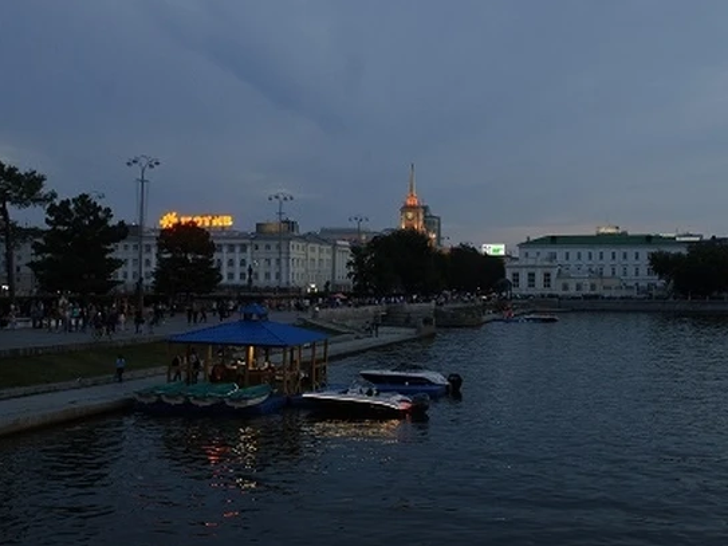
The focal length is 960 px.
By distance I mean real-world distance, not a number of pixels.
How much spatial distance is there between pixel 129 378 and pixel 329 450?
722 inches

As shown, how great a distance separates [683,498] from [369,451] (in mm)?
12396

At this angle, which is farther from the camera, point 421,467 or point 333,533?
point 421,467

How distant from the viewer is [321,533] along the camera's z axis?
23280 millimetres

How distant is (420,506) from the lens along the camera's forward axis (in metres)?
25.9

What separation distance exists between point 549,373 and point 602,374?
3.78m

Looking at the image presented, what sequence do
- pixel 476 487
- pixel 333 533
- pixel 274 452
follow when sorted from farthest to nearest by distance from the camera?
1. pixel 274 452
2. pixel 476 487
3. pixel 333 533

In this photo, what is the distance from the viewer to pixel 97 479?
29.6m

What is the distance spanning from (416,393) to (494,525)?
27076 millimetres

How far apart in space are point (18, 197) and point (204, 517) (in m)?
61.2

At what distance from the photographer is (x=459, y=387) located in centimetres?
5248

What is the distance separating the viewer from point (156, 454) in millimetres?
34297

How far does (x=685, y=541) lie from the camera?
22.0 metres

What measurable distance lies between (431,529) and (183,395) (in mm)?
22040

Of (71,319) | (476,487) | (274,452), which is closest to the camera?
(476,487)

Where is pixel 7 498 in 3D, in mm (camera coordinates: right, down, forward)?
(-9421, 5983, 26982)

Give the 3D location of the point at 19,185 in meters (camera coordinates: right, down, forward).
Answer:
(-27.35, -7.01, 80.00)

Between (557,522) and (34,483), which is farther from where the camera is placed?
(34,483)

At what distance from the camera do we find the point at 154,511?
25857mm

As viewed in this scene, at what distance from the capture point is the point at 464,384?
5910cm

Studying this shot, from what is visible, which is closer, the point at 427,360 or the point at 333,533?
the point at 333,533

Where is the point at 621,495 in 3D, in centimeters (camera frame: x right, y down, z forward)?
(722, 625, 2666)

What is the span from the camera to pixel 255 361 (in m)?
48.6
